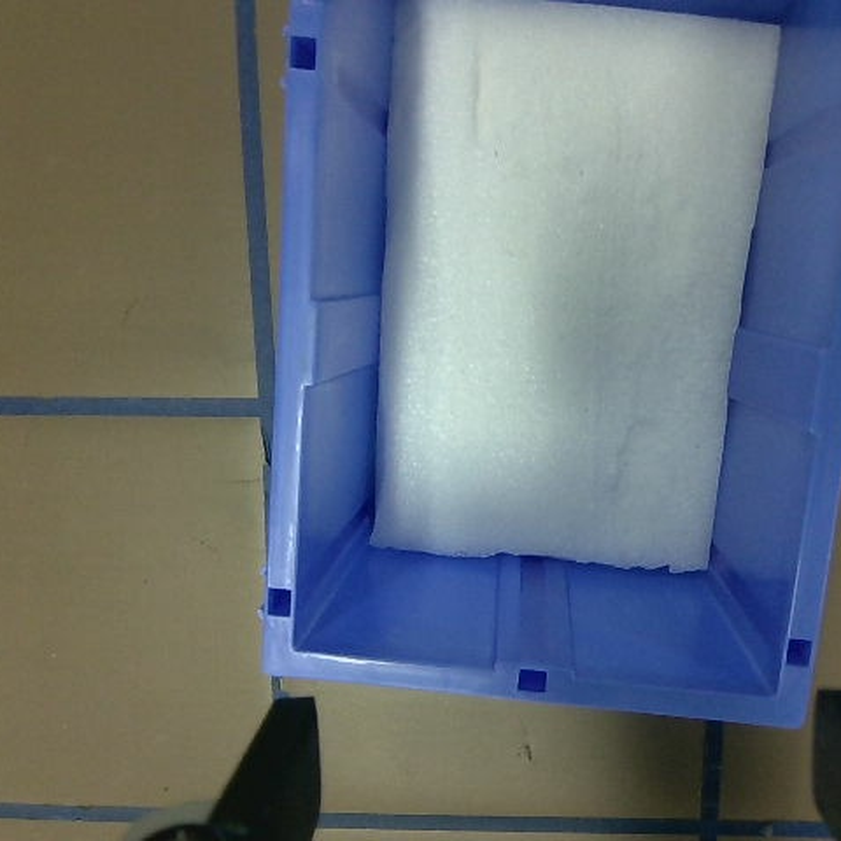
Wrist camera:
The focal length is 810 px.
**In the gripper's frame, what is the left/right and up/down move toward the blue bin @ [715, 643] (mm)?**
77mm to the right, 54mm down

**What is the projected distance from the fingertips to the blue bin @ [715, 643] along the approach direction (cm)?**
17.3cm

